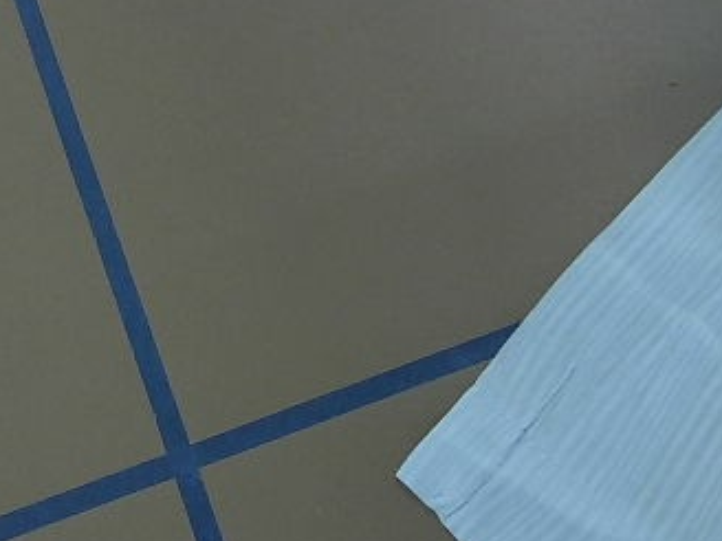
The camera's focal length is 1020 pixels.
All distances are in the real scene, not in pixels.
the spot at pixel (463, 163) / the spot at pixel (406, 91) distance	4.3 cm
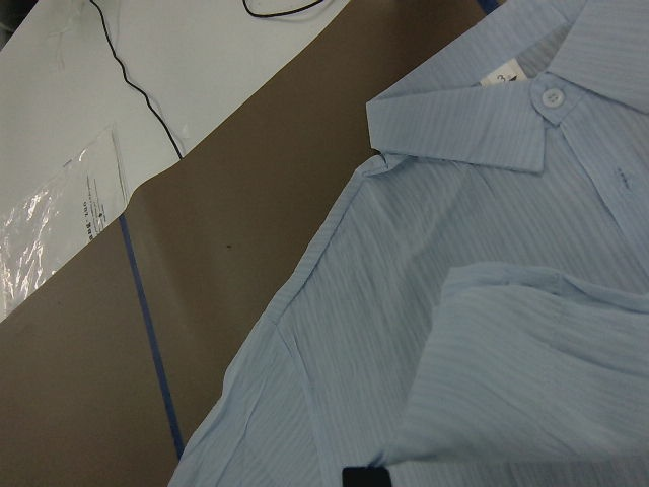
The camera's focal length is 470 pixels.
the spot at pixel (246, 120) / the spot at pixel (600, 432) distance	35.6 cm
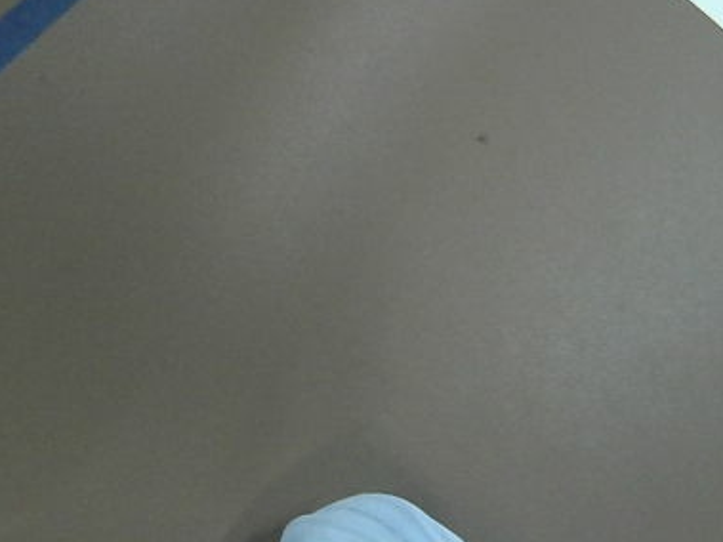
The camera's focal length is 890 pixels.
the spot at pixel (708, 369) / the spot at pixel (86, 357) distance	19.3 cm
